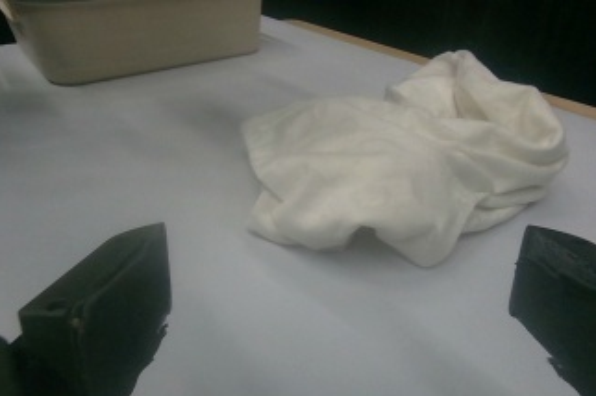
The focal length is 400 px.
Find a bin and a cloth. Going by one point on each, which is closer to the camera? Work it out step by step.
Bin: at (137, 36), depth ≈ 39.7 cm
Cloth: at (408, 174), depth ≈ 19.5 cm
Compare the depths: 19.5 < 39.7
Closer: cloth
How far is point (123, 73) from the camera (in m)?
0.410
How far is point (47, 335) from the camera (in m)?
0.061
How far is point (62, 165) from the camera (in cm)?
28.3
